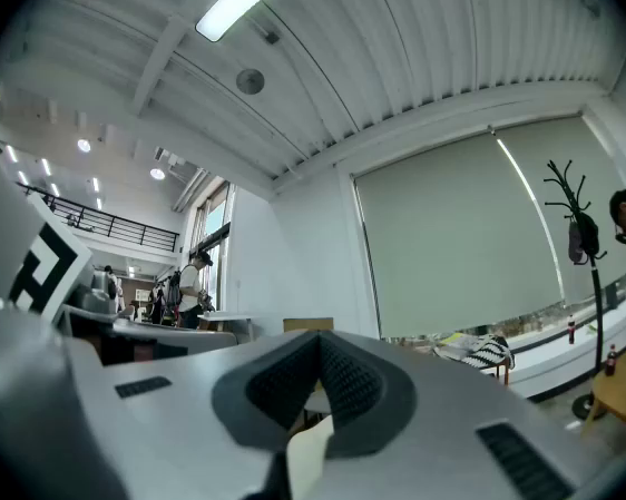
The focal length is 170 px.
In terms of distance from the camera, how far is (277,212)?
2373 mm

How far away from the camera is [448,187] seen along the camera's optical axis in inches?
51.42

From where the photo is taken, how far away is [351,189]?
5.917ft

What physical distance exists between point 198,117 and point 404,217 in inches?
95.04

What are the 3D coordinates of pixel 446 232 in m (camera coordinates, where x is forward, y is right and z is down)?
(1.279, 1.206, -0.159)

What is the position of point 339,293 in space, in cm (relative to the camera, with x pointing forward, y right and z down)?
(158.6, 25.2, 42.2)

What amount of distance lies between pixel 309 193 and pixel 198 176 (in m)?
5.114

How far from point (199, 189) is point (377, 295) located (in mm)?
6768

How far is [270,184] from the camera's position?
2382 millimetres

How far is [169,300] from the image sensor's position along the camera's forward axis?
153.5 cm

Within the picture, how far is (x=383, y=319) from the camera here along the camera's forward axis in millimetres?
1474

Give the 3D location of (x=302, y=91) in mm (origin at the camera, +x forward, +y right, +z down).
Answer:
(1240, -109, -1502)

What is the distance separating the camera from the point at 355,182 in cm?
193.8

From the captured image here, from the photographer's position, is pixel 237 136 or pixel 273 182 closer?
pixel 237 136

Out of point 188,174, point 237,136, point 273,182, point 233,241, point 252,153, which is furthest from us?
point 188,174

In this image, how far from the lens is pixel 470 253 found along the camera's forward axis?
112.3 cm

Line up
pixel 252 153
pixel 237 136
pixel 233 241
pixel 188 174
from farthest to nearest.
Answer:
1. pixel 188 174
2. pixel 233 241
3. pixel 252 153
4. pixel 237 136

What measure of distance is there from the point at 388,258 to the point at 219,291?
11.761 feet

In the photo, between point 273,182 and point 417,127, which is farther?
point 273,182

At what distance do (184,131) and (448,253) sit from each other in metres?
2.929

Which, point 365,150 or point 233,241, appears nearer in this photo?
point 365,150

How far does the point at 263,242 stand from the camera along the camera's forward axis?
242.0 cm

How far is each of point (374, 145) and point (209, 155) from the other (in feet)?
6.243
